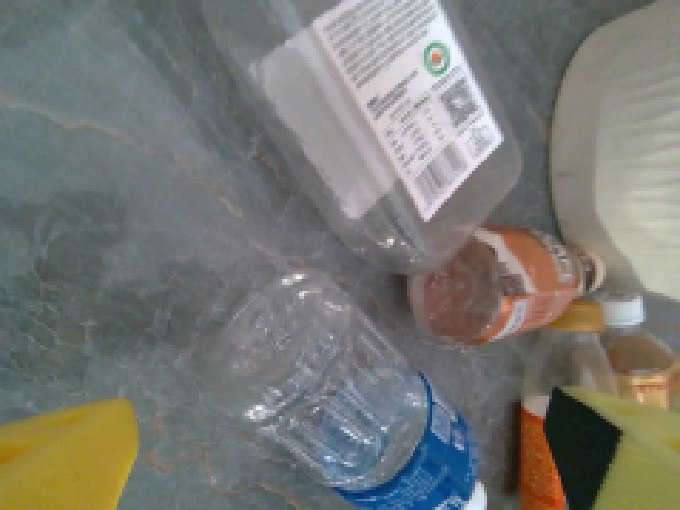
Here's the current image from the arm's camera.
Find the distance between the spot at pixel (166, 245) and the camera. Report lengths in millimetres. Its depth is about 168 millimetres.
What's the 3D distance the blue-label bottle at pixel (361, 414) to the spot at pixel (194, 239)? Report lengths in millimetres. Looks like 99 millimetres.
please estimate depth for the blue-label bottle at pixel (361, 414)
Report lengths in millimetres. It's roughly 166 millimetres from the lens.
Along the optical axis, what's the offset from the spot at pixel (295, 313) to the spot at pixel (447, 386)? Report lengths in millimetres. That's about 74 millimetres.
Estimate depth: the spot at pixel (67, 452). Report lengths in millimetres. The depth is 73 millimetres.
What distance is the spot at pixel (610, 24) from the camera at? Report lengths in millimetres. 281 millimetres or so.
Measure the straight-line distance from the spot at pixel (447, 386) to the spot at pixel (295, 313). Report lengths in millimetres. Straight line: 127 millimetres.
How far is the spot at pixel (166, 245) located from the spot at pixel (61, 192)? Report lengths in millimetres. Close to 40 millimetres.
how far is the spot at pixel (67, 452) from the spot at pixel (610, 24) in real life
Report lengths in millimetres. Close to 368 millimetres.
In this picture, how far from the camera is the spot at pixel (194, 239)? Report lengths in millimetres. I'd say 173 millimetres.
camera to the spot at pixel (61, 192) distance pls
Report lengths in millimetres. The camera is 148 millimetres from the spot at pixel (61, 192).
